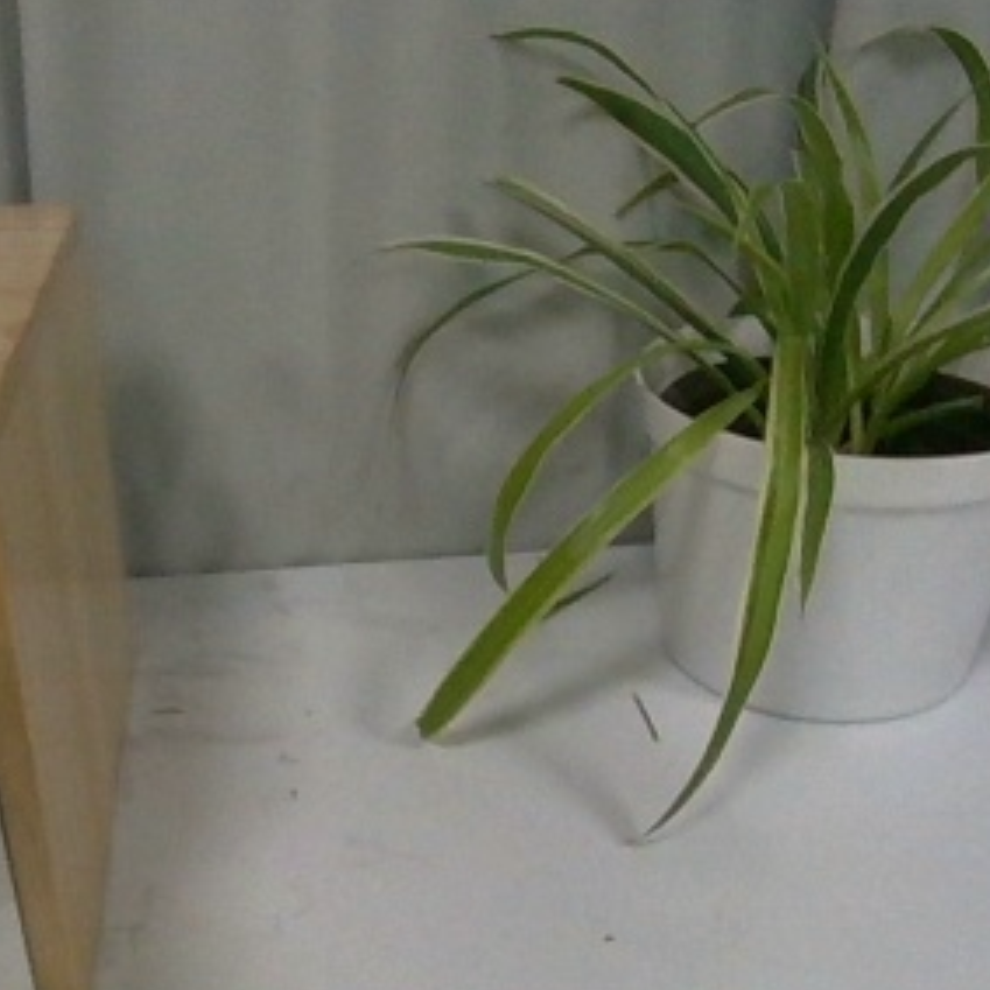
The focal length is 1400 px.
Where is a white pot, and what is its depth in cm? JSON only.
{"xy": [883, 645], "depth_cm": 57.5}
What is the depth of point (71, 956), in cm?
43.0
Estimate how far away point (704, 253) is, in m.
0.640
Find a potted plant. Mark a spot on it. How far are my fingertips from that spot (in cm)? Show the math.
Where the fingertips would meet: at (467, 977), depth ~ 10.0 cm
Potted plant: at (841, 351), depth ~ 55.8 cm
Forward = object depth - fingertip depth = 55.8 - 10.0 = 45.8 cm
Right of the fingertips ~ 18.6 cm
Down from the fingertips ~ -14.8 cm
Straight-line distance = sqrt(forward**2 + right**2 + down**2) = sqrt(45.8**2 + 18.6**2 + (-14.8)**2) = 51.6 cm
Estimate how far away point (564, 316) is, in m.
0.672
